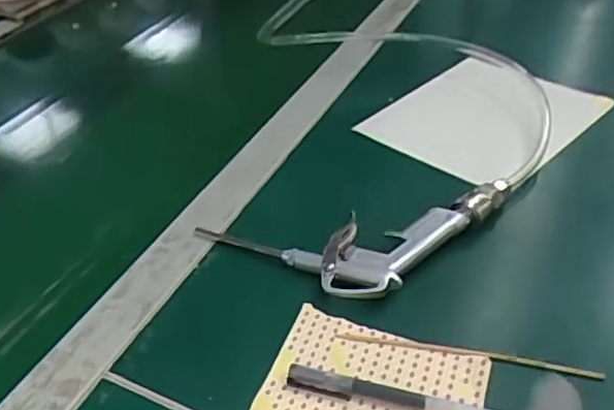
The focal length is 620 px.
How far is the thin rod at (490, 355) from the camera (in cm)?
35.4
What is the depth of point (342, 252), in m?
0.400
